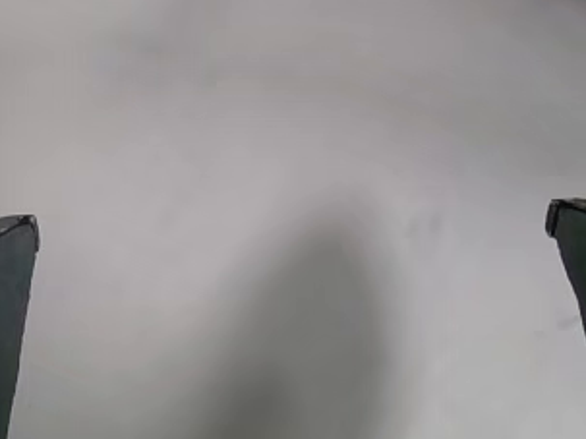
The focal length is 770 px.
Input: What's the depth of point (267, 316) in this frame? Reply in plain English.
Output: The camera is 5.0 in from point (267, 316).
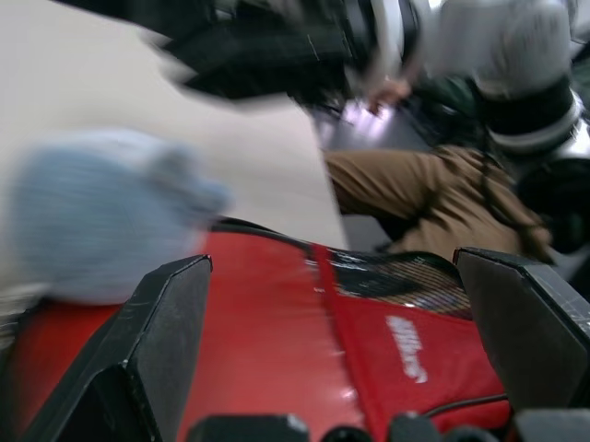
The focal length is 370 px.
Input: What's the depth of point (561, 284) in this frame? Reply in plain English.
Output: The camera is 2.8 in from point (561, 284).
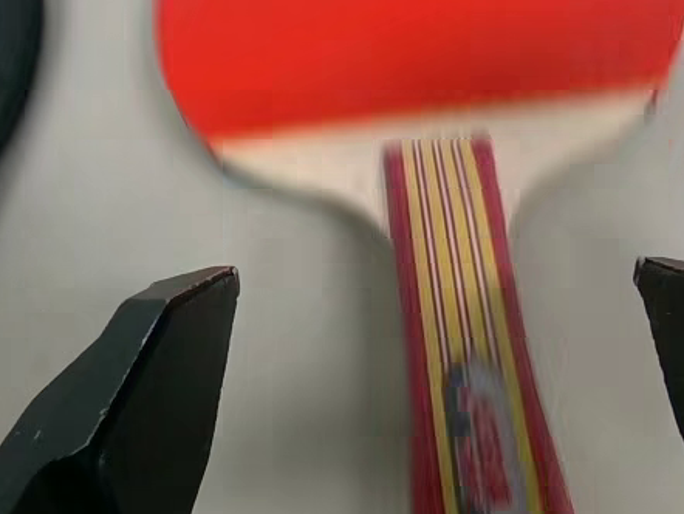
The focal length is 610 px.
Input: What's the depth of point (342, 426) in this frame? Reply in plain English.
Output: The camera is 5.2 in from point (342, 426).
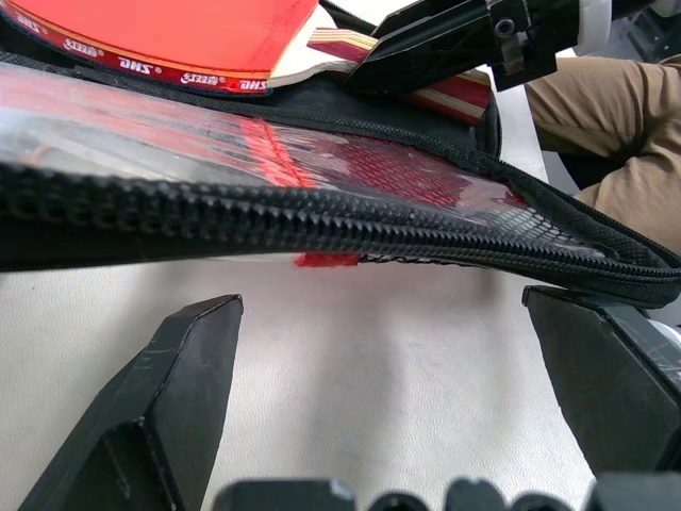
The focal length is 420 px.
Input: What's the depth of point (126, 277) in this frame? Reply in plain English.
Output: The camera is 5.2 in from point (126, 277).
